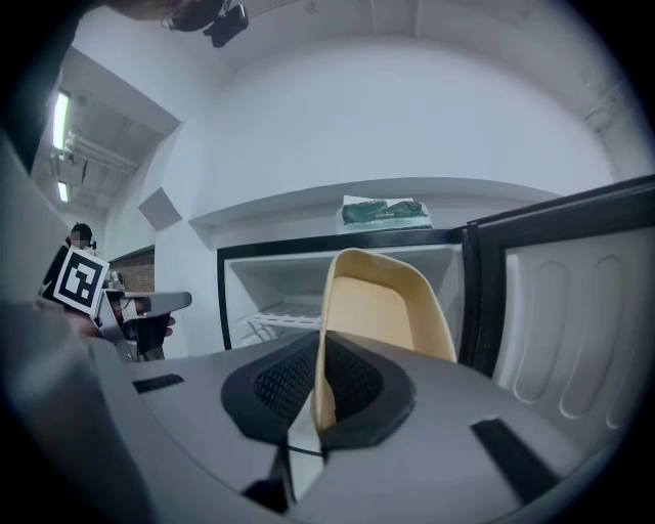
- How do the surface at (x=352, y=355) and the surface at (x=417, y=163) compare, which is closer to the camera?
(A) the surface at (x=352, y=355) (B) the surface at (x=417, y=163)
- (A)
- How far off is the surface at (x=230, y=144) from whoever took this picture?
(A) 62.4 centimetres (B) 282.4 centimetres (C) 132.7 centimetres (D) 29.3 centimetres
- (A)
- Estimate how far from the lens the surface at (x=402, y=204) is.
(A) 26.4 centimetres (B) 15.7 centimetres
- (A)
- Okay, the surface at (x=249, y=331) versus the surface at (x=246, y=350): which one's closer to the camera?
(A) the surface at (x=249, y=331) (B) the surface at (x=246, y=350)
- (B)
- How far back from the lens is the surface at (x=323, y=225)?
(A) 65.9 centimetres (B) 33.3 centimetres
- (A)
- What distance is there between the surface at (x=246, y=350) and the surface at (x=352, y=355)?
(A) 9.8 centimetres (B) 3.7 centimetres (C) 6.0 centimetres
- (C)
- The surface at (x=249, y=331) and the surface at (x=417, y=163): distance?
(A) 513.5 centimetres (B) 68.4 centimetres (C) 262.2 centimetres (D) 133.9 centimetres
- (B)
